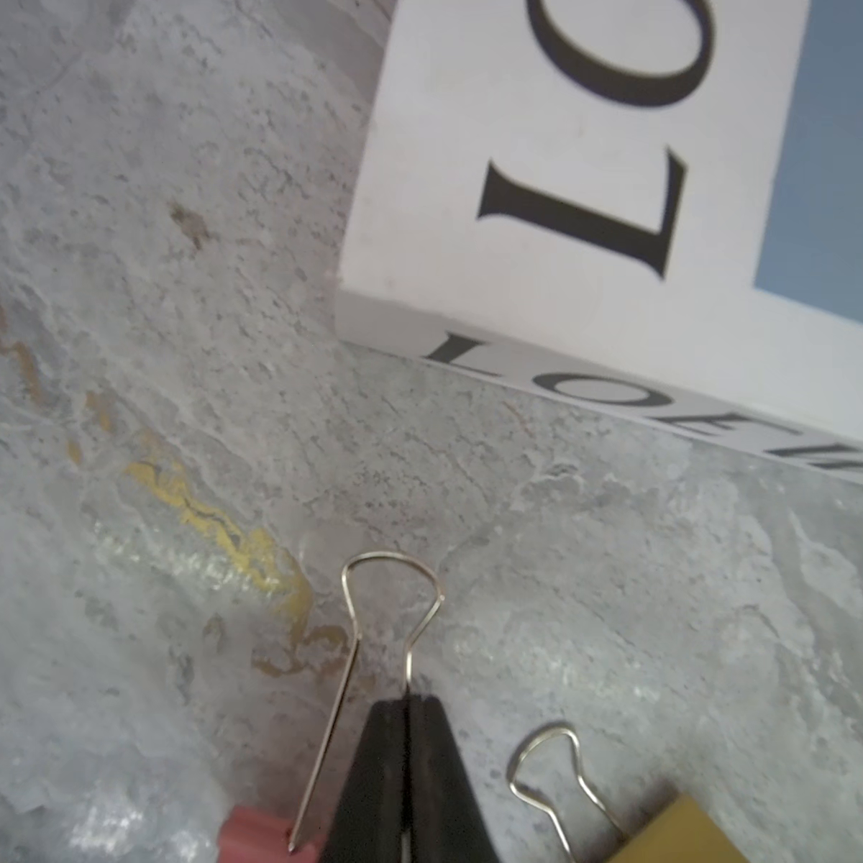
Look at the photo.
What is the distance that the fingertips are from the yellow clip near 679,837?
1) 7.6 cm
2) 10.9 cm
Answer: 1)
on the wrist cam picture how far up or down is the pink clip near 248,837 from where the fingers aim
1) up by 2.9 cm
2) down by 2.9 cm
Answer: 2)
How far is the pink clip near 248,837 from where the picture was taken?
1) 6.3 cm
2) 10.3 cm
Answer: 2)
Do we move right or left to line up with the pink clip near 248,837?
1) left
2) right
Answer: 1)
